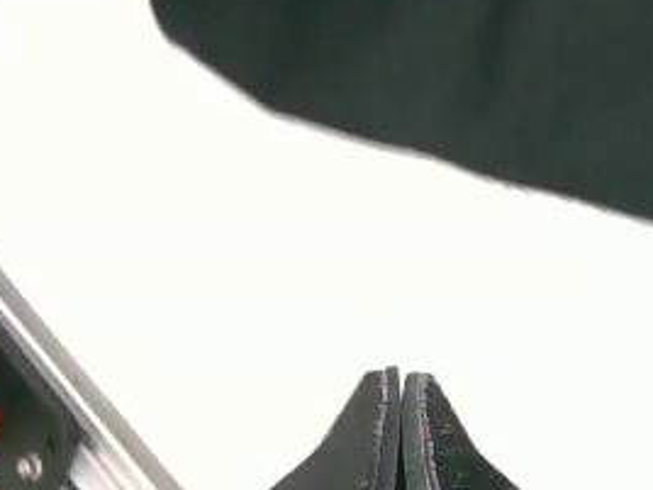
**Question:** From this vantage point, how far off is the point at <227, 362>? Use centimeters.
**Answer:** 44.1 cm

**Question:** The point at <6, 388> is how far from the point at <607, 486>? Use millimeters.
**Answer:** 352 mm

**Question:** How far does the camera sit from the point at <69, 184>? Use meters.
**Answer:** 0.524 m

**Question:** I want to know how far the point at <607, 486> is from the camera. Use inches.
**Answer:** 12.5 in

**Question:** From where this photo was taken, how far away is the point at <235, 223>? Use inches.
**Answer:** 17.3 in

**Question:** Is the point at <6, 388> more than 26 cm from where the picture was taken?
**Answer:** Yes

